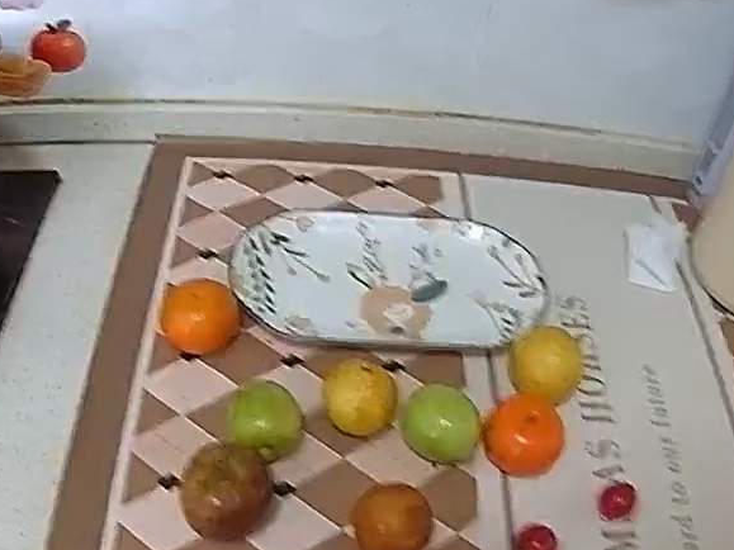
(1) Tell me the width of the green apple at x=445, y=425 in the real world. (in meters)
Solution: 0.059 meters
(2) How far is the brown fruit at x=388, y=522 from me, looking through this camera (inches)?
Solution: 19.4 inches
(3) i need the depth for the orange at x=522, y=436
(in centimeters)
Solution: 55.1 centimeters
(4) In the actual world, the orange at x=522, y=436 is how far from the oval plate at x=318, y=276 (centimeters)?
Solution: 23.6 centimeters
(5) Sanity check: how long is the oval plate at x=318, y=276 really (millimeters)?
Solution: 280 millimeters
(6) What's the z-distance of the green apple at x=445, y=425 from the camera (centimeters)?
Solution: 55.1 centimeters
